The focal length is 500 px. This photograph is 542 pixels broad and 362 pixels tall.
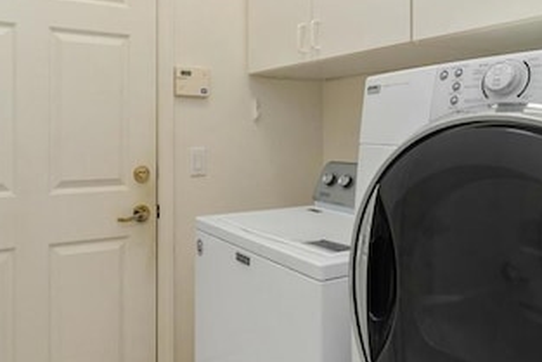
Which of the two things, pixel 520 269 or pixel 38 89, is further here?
pixel 38 89

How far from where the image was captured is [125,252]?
1872 mm

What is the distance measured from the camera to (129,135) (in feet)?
5.99

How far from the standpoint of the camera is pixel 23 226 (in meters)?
1.66

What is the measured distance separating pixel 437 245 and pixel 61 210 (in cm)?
134

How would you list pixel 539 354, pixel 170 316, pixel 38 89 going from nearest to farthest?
1. pixel 539 354
2. pixel 38 89
3. pixel 170 316

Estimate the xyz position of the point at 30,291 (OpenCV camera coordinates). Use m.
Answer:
(-0.83, 0.37, 1.70)

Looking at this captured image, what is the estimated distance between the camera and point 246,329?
1.33 metres

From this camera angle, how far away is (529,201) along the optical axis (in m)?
0.72

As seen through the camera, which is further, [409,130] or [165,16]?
[165,16]

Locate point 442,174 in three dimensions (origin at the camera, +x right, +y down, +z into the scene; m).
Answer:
(0.28, -0.02, 0.83)

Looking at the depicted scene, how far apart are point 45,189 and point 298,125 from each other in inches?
42.6

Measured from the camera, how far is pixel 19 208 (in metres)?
1.65

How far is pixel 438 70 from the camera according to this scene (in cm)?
89

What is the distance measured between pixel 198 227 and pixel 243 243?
0.88ft

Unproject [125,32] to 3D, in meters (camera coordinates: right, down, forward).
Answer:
(-0.55, -0.56, 1.77)

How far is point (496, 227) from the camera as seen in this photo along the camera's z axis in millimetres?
761

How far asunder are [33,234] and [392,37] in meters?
1.33

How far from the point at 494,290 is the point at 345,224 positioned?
0.79m

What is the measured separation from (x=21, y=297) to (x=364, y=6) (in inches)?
58.1

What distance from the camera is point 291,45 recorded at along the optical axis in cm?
179

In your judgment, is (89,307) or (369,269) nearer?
(369,269)

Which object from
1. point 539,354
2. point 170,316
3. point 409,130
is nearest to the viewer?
point 539,354
